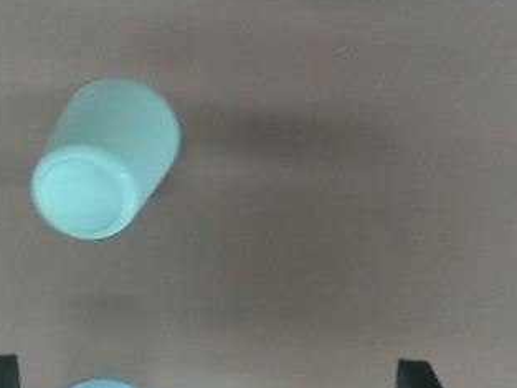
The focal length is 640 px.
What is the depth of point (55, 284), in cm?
46.1
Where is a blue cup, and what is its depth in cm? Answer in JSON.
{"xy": [111, 151], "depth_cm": 32.9}
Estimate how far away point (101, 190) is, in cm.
33.1
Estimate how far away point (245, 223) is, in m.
0.432
